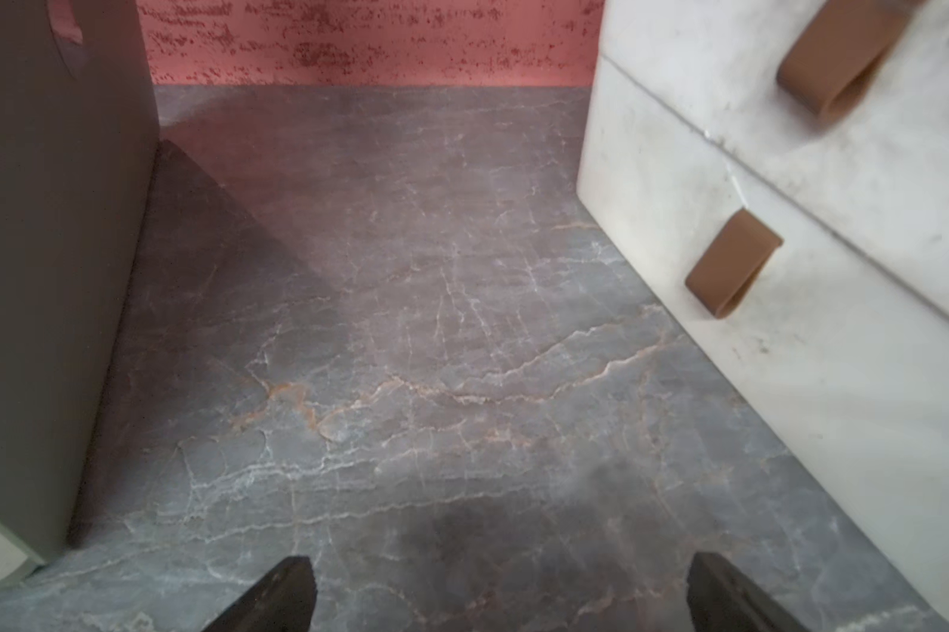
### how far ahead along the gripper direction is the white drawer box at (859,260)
5.3 cm.

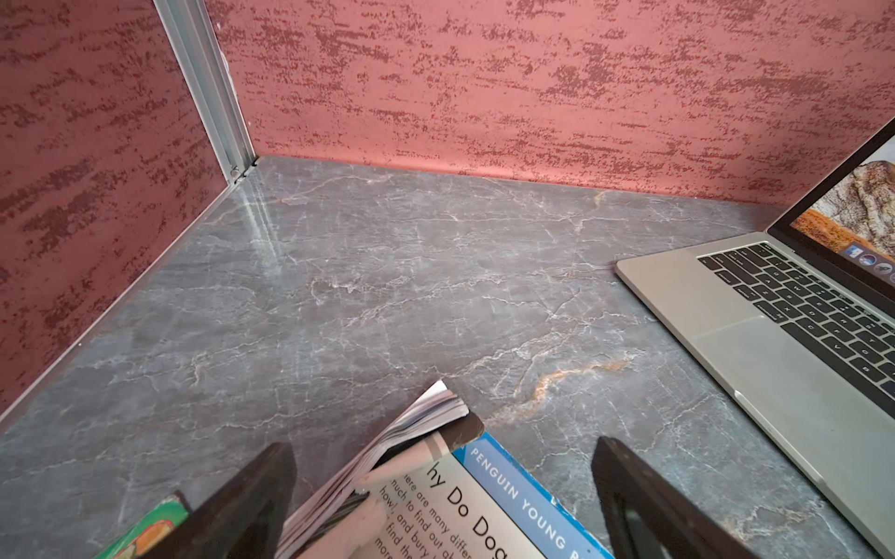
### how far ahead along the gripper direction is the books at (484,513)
2.6 cm.

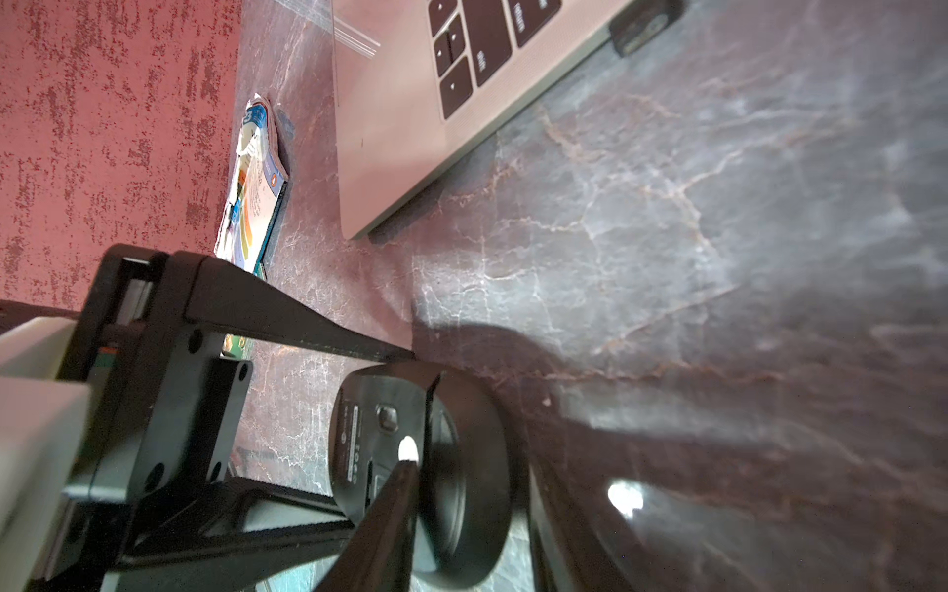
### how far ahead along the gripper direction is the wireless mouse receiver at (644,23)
3.7 cm.

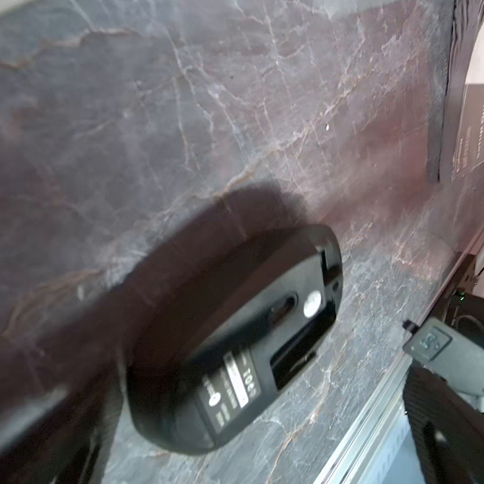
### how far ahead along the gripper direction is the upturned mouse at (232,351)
0.6 cm.

